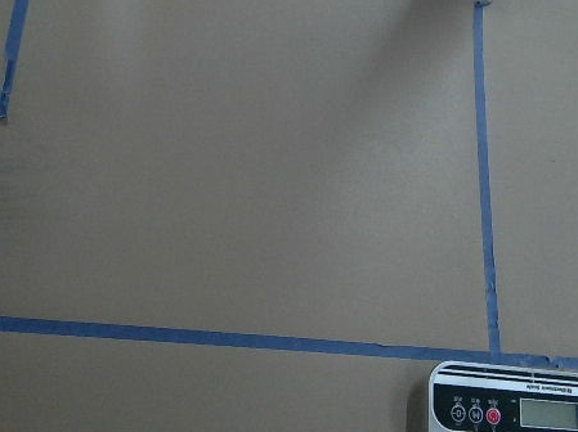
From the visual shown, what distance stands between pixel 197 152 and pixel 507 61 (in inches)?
12.46

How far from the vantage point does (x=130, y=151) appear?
1.524 ft

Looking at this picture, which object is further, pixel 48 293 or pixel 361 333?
pixel 361 333

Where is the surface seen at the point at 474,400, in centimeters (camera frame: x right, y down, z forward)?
(14.2, 14.1, 44.8)

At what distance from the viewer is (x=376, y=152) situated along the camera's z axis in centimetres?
51.5

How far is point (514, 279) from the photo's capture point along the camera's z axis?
0.509 metres

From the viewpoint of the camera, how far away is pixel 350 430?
0.437 m

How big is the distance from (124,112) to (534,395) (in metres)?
0.390

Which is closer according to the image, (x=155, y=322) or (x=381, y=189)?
(x=155, y=322)

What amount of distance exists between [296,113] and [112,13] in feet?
0.550

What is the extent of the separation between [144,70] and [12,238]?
0.166 meters

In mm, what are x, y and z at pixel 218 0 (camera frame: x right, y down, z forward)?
(-60, -184, 523)

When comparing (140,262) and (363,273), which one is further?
(363,273)

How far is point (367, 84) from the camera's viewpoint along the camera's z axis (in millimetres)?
533

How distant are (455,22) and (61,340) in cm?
44.6

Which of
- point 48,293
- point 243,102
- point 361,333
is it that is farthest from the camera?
point 243,102

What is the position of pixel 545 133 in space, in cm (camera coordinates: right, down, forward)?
(24.2, -7.9, 56.4)

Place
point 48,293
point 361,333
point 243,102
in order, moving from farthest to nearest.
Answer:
point 243,102
point 361,333
point 48,293

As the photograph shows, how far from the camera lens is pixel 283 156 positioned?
49.3cm

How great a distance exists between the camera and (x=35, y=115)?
1.498 ft

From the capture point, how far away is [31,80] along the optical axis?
18.26 inches

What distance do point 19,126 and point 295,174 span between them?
209 millimetres

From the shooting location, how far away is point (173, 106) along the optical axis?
48.4 centimetres
